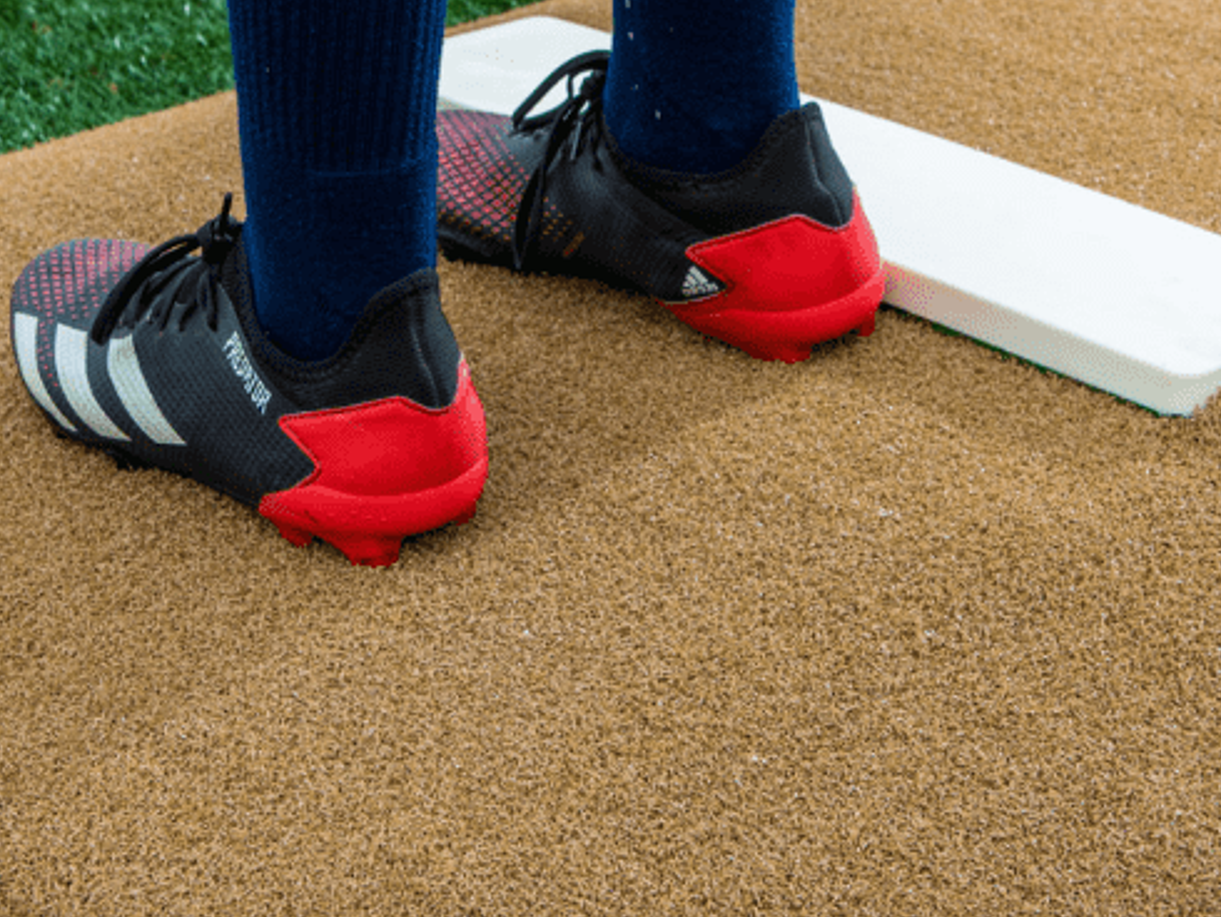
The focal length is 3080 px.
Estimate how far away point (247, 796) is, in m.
1.361
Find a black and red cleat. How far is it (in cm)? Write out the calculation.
Pixel: (247, 394)
Edge pixels: (13, 300), (482, 474)
Span in the image = √((482 - 13)² + (474 - 300)²) = 500 px
True span ≈ 24.4 cm
Distance = focal length · true span / span in the image = 3080 · 24.4 / 500 = 150.3 cm
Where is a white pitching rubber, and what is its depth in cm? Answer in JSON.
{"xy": [1015, 250], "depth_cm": 169.8}
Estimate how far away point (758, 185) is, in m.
1.613
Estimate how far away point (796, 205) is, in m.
1.608
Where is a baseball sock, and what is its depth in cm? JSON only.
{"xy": [335, 110], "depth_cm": 140.8}
